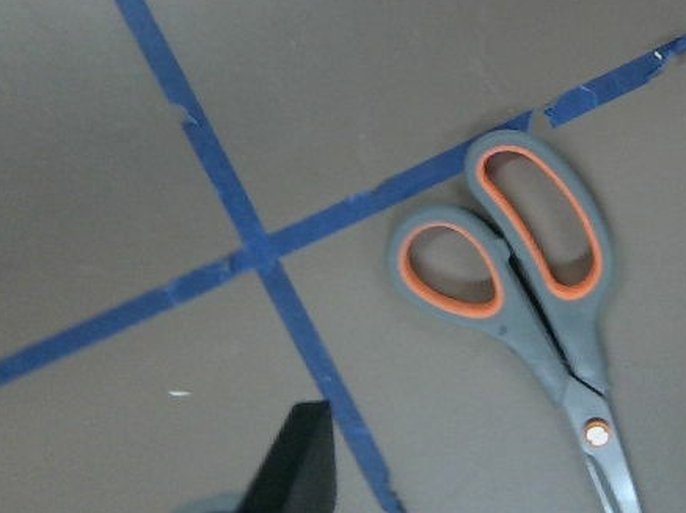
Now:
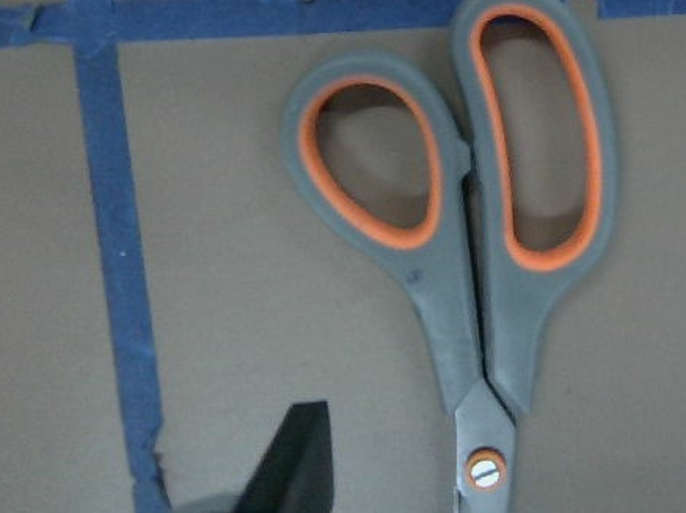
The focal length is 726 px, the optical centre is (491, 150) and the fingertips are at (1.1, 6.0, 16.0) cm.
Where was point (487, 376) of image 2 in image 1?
[573, 374]
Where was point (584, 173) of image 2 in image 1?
[582, 228]
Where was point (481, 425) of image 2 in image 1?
[583, 407]
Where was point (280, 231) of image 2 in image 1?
[412, 332]
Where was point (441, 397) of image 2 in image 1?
[550, 397]
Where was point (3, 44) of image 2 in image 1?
[218, 284]
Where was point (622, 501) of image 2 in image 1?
out of view
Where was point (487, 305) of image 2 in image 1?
[554, 330]
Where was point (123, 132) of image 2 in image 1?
[301, 308]
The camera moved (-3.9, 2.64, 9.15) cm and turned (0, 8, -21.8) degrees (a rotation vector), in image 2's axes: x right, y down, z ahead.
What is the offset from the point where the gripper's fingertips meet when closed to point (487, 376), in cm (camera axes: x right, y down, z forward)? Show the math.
Same point in image 1: (573, 374)
Lens distortion: small
Without the rotation = (573, 374) rotated by (0, -8, 21.8) degrees = (385, 370)
Disparity in x = 385 − 487 = -102 px
Pixels from centre = 385 − 491 = -106 px
Depth = (focal length × move right − pixels from centre × move ahead) / disparity = (726 × (-3.9) − (-106) × 9.15) / (-102) = (-2831.4 − (-969.9)) / (-102) = -1861.5 / (-102) = 18.2 cm
Right of the camera = (x − centre x) × depth / focal length = (487 − 491) × 18.2 / 726 = -0.1 cm
Down from the camera = (y − centre y) × depth / focal length = (376 − 150) × 18.2 / 726 = 5.7 cm
From the fingertips = (right, down, depth) − fingertips = (-0.1, 5.7, 18.2) − (1.1, 6.0, 16.0) = (-1.2, -0.3, 2.2) cm
Would closing now pinch that exact spot? no
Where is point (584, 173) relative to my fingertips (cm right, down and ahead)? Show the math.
Same point in image 1: (582, 228)
Lens distortion: small
Without the rotation = (582, 228) rotated by (0, -8, 21.8) degrees = (447, 237)
Disparity in x = 447 − 584 = -137 px
Pixels from centre = 447 − 491 = -44 px
Depth = (focal length × move right − pixels from centre × move ahead) / disparity = (726 × (-3.9) − (-44) × 9.15) / (-137) = (-2831.4 − (-402.6)) / (-137) = -2428.8 / (-137) = 17.7 cm
Right of the camera = (x − centre x) × depth / focal length = (584 − 491) × 17.7 / 726 = 2.3 cm
Down from the camera = (y − centre y) × depth / focal length = (173 − 150) × 17.7 / 726 = 0.6 cm
From the fingertips = (right, down, depth) − fingertips = (2.3, 0.6, 17.7) − (1.1, 6.0, 16.0) = (1.2, -5.4, 1.7) cm
Would closing now pinch that exact spot? no
